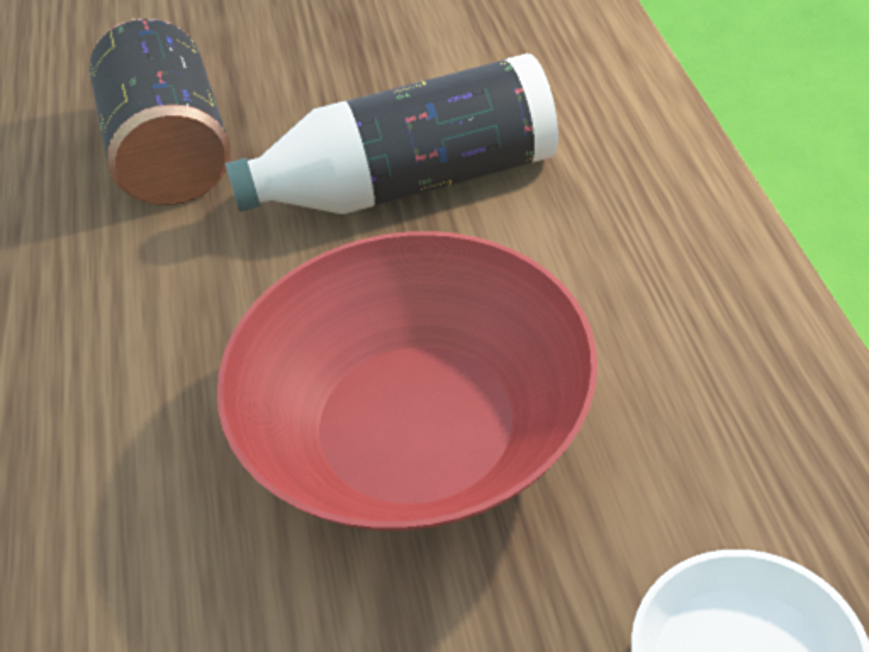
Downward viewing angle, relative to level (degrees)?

48

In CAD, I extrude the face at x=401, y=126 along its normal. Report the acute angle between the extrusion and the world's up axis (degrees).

35

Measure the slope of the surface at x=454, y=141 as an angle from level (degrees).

64

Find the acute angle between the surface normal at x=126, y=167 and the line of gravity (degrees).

90

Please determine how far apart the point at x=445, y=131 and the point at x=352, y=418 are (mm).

184

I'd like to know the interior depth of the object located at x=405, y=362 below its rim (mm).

46

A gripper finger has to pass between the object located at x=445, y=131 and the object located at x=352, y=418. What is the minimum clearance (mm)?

63

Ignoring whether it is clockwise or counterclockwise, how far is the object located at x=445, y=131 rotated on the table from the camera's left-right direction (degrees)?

17

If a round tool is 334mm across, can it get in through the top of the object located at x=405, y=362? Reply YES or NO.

NO

